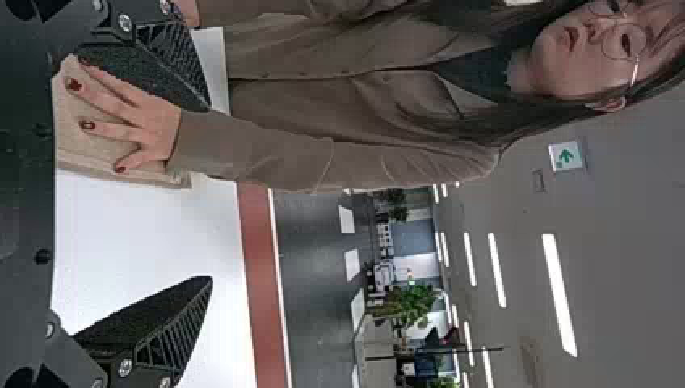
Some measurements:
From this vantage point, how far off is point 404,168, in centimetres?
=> 61.7 centimetres
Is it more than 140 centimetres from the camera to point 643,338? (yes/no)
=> Yes
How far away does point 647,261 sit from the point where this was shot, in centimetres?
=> 232.8 centimetres
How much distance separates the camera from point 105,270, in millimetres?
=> 353 millimetres
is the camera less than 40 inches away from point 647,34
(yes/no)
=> Yes
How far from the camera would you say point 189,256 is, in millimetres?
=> 494 millimetres
